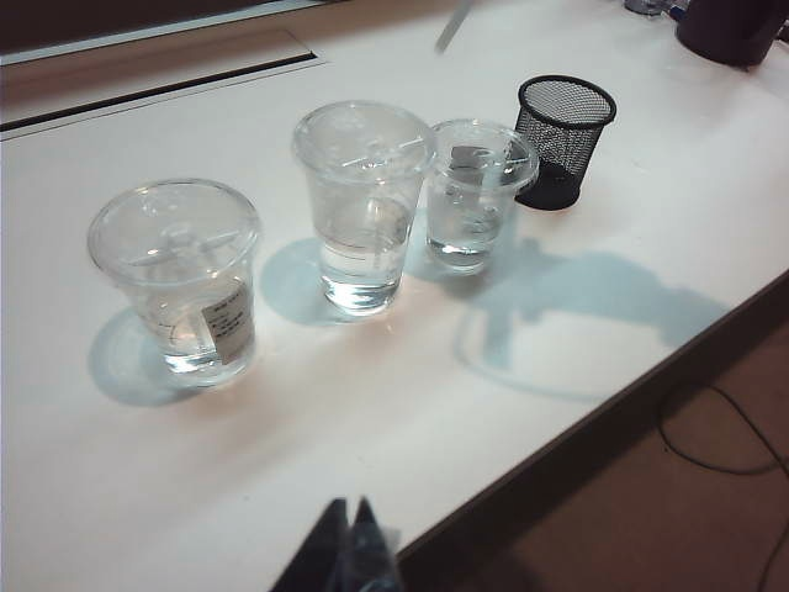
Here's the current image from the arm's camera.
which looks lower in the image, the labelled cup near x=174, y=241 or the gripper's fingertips The gripper's fingertips
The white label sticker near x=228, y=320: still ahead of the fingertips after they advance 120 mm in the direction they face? Yes
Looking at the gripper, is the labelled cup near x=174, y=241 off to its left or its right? Left
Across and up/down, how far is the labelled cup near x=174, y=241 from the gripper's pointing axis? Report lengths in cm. 12.6 cm left, then 4.9 cm down
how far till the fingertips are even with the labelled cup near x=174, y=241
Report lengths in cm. 23.3 cm
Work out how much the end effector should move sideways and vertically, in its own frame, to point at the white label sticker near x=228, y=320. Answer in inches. 4.1 in left, then 4.1 in down
